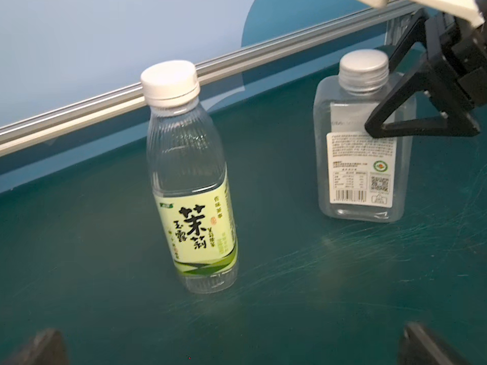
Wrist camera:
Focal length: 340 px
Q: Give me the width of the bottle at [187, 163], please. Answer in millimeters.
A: About 54 mm
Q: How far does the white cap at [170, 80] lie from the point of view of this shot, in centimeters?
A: About 21.2 cm
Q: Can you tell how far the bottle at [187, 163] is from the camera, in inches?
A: About 9.1 in
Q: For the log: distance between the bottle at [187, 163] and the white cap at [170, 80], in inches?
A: About 2.1 in
